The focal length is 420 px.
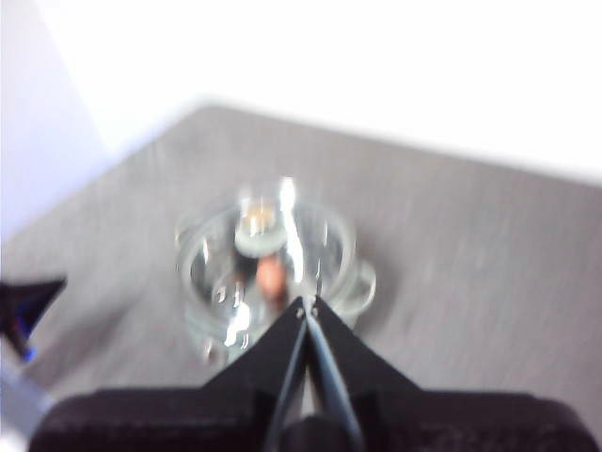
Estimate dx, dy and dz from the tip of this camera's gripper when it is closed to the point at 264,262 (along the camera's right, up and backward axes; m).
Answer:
(-0.056, -0.022, -0.412)

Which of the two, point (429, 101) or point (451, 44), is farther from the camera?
point (429, 101)

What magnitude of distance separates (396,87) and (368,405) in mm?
874

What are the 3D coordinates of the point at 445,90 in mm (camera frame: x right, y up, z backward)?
(263, 257, -818)

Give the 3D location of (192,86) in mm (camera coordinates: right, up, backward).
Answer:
(-318, 380, -1166)

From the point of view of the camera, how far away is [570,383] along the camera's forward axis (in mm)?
523

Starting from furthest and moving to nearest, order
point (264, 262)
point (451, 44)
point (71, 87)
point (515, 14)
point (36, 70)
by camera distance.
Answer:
1. point (71, 87)
2. point (36, 70)
3. point (451, 44)
4. point (515, 14)
5. point (264, 262)

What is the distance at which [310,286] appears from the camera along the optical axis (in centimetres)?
63.9

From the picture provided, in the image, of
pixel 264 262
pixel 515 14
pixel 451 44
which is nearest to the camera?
pixel 264 262

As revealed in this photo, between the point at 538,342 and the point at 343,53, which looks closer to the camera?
the point at 538,342

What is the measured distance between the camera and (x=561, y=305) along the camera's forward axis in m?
0.602

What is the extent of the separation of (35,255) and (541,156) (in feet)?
3.138

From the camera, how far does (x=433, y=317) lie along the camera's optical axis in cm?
61.0

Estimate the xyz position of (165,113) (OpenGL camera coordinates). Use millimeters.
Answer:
(-376, 292, -1116)

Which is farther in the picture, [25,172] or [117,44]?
[117,44]

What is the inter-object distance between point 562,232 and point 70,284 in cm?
82.2

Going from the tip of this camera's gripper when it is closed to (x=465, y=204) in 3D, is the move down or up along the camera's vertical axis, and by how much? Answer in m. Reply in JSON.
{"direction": "up", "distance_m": 0.062}

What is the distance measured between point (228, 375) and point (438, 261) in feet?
2.097

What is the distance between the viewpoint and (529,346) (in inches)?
22.22

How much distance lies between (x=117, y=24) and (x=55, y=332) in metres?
0.715

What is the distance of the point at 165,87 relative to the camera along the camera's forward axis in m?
1.136

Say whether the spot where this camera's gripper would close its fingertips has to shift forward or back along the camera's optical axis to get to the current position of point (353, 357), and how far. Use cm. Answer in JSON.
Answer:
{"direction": "back", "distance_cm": 4.3}

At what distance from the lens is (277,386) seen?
8.0cm

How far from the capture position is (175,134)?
1031mm

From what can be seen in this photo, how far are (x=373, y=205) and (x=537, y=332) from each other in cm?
33.6

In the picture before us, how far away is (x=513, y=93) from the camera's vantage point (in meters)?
0.757

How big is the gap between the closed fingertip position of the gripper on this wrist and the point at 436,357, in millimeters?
488
